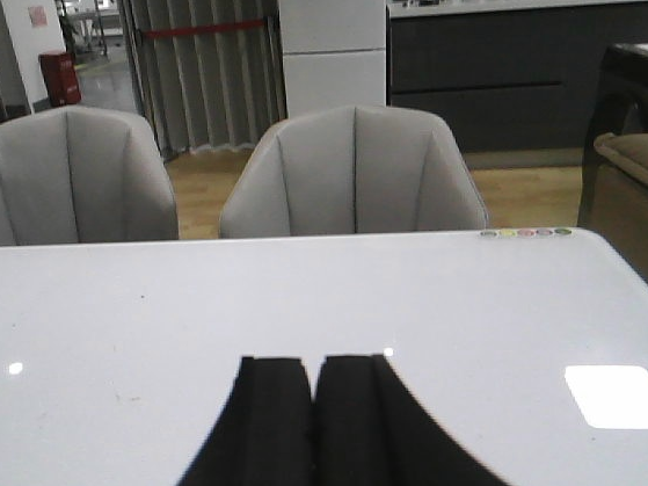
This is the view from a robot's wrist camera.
What's the distance from my viewpoint to the point at (223,261)?
approximately 86.8 cm
When you look at this photo, can you tell me which of the two, the point at (340,443) or the point at (16,157), is positioned farther away from the camera that took it?
the point at (16,157)
what is distance between the point at (463,171) and the point at (340,443)
approximately 94.4 cm
Of the point at (592,481) and the point at (38,194), which one is farther from the camera?
the point at (38,194)
Can you see whether the point at (639,197) or the point at (463,171) is farther from the camera?
the point at (639,197)
Now find how far the point at (16,157) is from the point at (38,194).
approximately 8.6 cm
